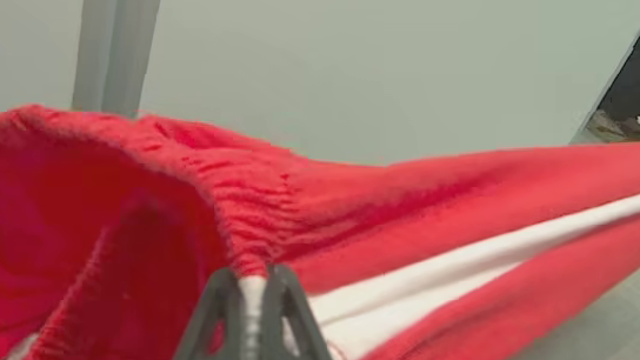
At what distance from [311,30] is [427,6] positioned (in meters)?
0.18

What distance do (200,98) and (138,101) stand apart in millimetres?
74

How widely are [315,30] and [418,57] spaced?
19.3cm

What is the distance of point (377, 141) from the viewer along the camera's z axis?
0.86 m

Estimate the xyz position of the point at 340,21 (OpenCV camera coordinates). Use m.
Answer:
(0.022, -0.183, 0.702)

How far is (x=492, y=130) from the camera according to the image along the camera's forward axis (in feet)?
3.43

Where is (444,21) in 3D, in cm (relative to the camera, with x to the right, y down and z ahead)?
(16.1, -20.7, 81.7)

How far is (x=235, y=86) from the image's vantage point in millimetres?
650

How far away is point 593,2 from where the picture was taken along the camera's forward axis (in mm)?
1030

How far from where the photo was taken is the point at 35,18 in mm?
471

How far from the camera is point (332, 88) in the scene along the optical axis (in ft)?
2.45

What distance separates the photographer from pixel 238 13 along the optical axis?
0.61 meters

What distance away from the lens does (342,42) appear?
719mm

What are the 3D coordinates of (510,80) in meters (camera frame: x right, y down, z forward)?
(0.302, -0.157, 0.997)

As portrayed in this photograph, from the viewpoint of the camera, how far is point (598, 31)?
3.569 feet
